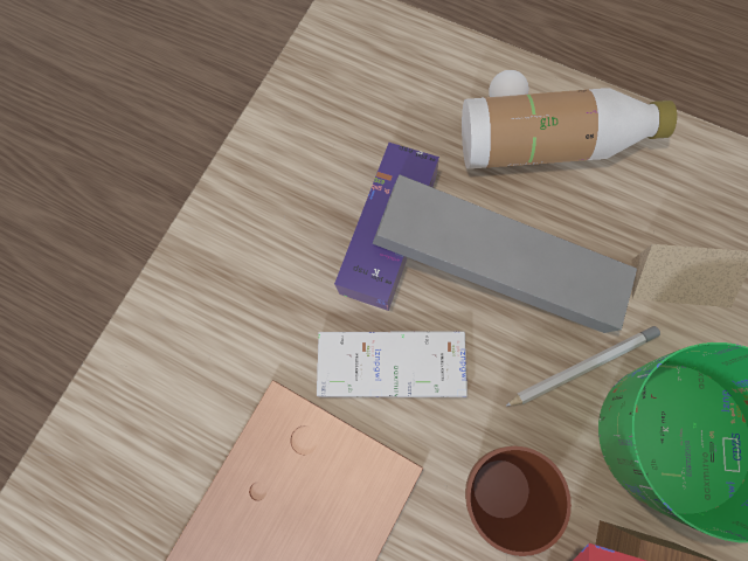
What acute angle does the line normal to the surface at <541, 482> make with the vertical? 79 degrees.
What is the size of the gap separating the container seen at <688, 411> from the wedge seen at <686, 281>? 50 millimeters.
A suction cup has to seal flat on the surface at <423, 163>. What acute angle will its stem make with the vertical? 0 degrees.
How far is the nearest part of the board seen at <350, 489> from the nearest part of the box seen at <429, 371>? 6 millimeters.
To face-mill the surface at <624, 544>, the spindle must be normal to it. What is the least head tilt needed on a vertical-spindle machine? 90 degrees.
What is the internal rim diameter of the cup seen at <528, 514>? 60 millimeters.
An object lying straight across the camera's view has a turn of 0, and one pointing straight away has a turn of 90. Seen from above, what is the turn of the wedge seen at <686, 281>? 6 degrees.
